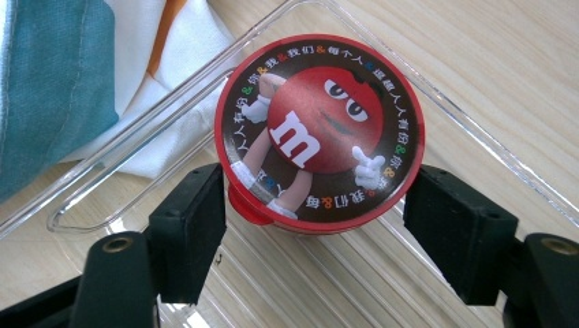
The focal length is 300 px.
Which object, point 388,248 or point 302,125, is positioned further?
point 388,248

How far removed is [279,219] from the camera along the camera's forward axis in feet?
0.222

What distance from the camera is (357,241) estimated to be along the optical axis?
0.156 meters

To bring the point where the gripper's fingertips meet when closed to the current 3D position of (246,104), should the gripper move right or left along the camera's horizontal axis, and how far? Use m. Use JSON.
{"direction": "left", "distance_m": 0.019}

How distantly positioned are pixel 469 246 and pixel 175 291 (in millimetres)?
70

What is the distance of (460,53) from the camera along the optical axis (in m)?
0.191

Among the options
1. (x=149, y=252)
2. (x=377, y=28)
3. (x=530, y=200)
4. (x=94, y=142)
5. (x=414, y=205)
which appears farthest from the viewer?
(x=377, y=28)

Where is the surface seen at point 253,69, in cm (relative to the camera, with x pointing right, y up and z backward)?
(-0.9, 2.4, -7.6)

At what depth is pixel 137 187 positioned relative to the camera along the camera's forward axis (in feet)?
0.535

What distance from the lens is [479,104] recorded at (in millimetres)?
182

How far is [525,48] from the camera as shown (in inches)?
7.63

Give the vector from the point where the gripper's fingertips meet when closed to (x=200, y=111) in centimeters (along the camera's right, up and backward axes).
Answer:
(-5.3, 3.3, -3.5)

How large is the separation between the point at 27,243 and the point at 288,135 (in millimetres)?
167

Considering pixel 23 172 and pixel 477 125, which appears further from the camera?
pixel 477 125

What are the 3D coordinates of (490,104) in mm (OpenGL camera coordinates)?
(125, 37, -182)

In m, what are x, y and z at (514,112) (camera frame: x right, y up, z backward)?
(0.138, 0.031, -0.181)

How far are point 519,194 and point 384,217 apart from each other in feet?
0.264

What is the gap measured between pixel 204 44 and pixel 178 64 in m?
0.017

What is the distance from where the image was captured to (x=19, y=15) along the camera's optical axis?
3.68 inches

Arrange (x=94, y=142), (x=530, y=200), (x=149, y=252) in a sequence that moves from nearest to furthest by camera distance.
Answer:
(x=149, y=252) < (x=94, y=142) < (x=530, y=200)

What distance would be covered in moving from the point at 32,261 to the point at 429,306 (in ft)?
0.670

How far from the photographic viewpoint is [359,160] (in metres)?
0.070

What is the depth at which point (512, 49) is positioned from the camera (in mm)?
193

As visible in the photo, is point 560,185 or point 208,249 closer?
point 208,249

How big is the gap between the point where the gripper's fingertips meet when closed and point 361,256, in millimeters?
65

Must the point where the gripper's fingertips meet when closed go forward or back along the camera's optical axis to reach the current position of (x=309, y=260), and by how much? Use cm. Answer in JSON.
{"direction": "forward", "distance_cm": 4.0}

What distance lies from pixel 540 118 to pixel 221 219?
200 millimetres
